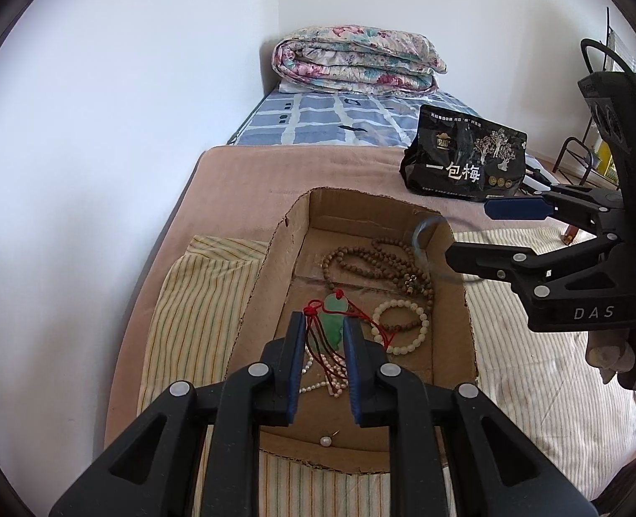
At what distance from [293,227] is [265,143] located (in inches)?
14.81

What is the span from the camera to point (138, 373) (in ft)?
0.64

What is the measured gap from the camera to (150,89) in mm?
249

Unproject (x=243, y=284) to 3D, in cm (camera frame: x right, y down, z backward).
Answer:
(-8.1, 2.8, -27.2)

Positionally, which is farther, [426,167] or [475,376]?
[426,167]

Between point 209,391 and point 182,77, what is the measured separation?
19.08 inches

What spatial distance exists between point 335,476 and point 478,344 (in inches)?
7.61

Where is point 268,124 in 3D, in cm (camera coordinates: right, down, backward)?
(-14.3, -38.3, -65.8)

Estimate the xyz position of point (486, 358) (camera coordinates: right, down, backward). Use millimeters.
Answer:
(177, 106, -214)

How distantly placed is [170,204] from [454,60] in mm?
1725

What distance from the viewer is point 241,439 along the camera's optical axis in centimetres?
4.7

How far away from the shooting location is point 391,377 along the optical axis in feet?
0.24

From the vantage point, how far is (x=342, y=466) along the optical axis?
0.12 meters

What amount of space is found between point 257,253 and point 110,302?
19.7cm

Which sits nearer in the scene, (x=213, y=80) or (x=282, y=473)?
(x=282, y=473)

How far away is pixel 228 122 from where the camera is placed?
1.900 ft

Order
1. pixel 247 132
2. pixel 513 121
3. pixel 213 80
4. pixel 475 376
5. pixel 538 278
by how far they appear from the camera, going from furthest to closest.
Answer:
pixel 513 121 > pixel 247 132 > pixel 213 80 > pixel 475 376 > pixel 538 278

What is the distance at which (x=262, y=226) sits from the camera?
339 mm

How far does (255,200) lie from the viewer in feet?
1.23

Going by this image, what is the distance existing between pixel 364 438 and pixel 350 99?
1020 millimetres

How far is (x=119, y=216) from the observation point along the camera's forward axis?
243 mm

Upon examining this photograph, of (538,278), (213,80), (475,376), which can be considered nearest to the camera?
(538,278)
